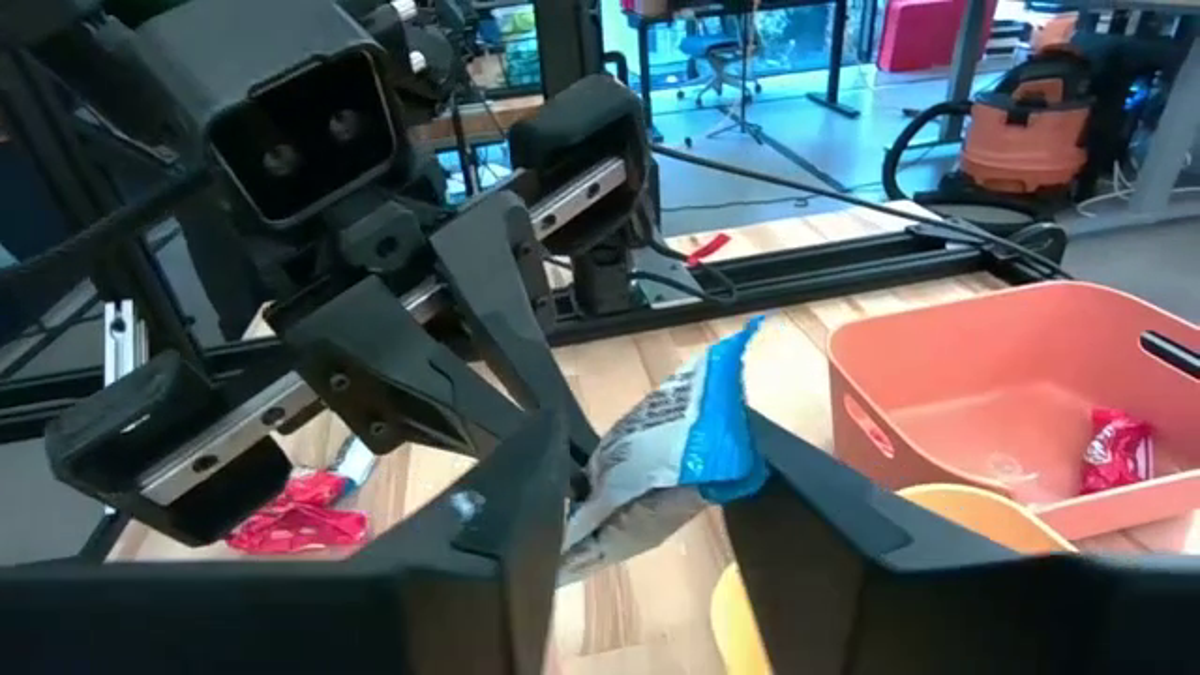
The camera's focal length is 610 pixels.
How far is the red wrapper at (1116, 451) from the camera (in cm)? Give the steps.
Actual span ≈ 3.9 cm
Endpoints: (1086, 451), (1152, 451)
Apparent span = 1152 − 1086 = 66 px
Distance = focal length × actual span ÷ apparent span = 610 × 3.9 ÷ 66 = 36.0 cm
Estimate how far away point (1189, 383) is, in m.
0.347
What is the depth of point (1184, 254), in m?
2.225
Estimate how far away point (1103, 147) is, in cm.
257.4
